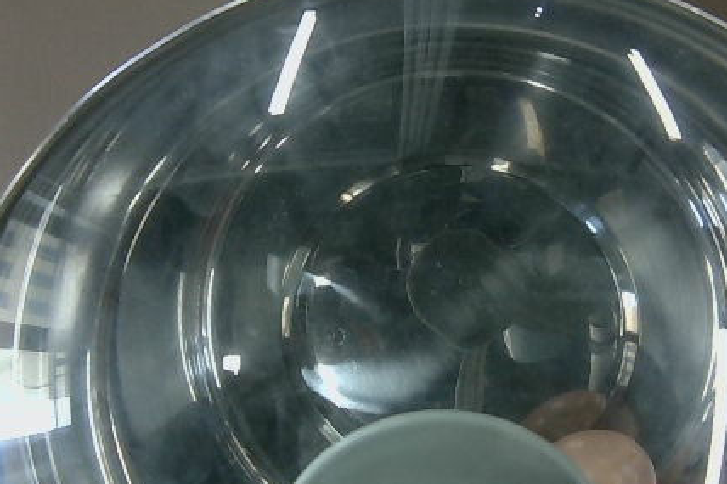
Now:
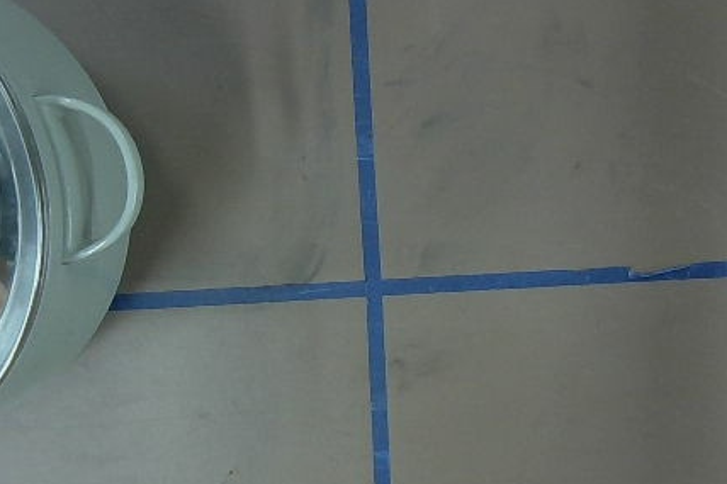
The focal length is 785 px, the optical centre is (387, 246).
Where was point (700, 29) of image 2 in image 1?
out of view
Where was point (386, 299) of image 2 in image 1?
out of view
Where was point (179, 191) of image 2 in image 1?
out of view
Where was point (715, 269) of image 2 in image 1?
out of view
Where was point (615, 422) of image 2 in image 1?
out of view
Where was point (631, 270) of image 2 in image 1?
out of view
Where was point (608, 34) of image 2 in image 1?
out of view
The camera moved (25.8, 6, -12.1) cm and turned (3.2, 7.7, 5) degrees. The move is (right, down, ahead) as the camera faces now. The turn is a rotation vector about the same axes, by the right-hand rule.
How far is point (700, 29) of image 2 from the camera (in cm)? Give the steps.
Same point in image 1: out of view, so can't triangulate
Estimated depth ≈ 45.1 cm
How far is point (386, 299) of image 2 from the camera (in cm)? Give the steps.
Same point in image 1: out of view, so can't triangulate
Estimated depth ≈ 46.7 cm
